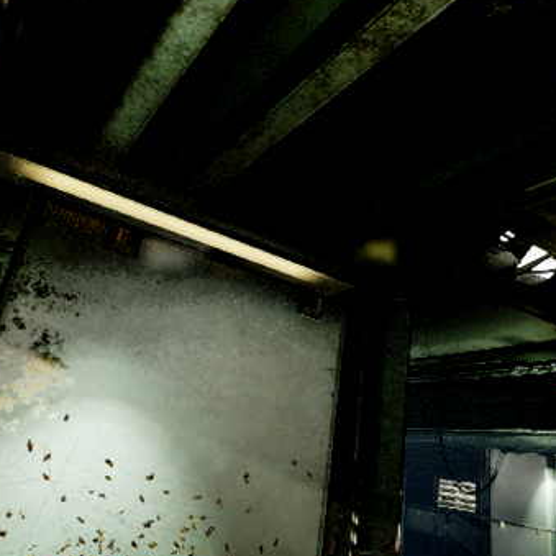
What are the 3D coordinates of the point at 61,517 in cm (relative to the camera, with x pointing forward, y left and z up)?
(193, 77, -85)

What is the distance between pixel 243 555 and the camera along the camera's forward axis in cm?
226

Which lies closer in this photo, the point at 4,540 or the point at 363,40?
the point at 363,40

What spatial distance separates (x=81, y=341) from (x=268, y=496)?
1.06 meters

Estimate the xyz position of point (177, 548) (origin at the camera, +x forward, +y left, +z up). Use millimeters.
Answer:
(2015, 370, -1003)

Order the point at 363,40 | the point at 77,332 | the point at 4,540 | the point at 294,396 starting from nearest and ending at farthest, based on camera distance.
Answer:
the point at 363,40 → the point at 4,540 → the point at 77,332 → the point at 294,396

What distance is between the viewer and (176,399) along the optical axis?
2241 mm

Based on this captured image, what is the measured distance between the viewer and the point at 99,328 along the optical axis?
2.13 metres

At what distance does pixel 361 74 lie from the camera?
127cm

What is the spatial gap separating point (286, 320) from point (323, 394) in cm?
41

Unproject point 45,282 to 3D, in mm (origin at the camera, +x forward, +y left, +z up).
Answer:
(2062, 903, -15)

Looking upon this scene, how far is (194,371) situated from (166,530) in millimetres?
618

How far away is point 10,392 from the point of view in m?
1.93

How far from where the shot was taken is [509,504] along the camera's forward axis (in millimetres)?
13106

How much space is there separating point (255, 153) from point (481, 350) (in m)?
4.33

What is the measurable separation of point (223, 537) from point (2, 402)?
103 centimetres

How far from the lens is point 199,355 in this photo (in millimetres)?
2338

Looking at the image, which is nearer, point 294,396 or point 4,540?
point 4,540

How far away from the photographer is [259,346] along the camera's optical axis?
2.51m

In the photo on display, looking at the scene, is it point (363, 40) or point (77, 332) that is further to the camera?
point (77, 332)

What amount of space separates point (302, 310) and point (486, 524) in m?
13.4

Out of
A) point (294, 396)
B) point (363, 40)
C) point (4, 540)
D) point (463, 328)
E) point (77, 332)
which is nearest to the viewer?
point (363, 40)

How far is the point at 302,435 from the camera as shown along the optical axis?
99.5 inches
